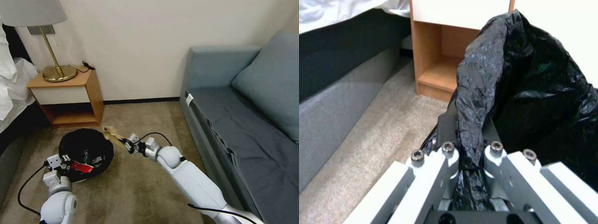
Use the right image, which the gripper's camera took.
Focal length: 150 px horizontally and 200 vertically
[request] Along the viewing direction, how far away is the point at (x=317, y=18)? No need to be exact.
[reply] 360 mm
[request] Please give distance of the point at (x=359, y=153) from the point at (x=436, y=10). No need to be exact.
[reply] 479 mm
[request] 300 mm — is the point at (x=359, y=153) closer than that to the camera?
[reply] no
[request] Depth of the point at (x=436, y=10) minus depth of the point at (x=314, y=146)? No need to be exact.
[reply] 123 mm
[request] Would you say the point at (x=515, y=175) lies more than 43 mm from where the camera is?
[reply] yes
[request] How far does the point at (x=309, y=190) lie from the point of view of this shot? No need to be exact.
[reply] 435 mm
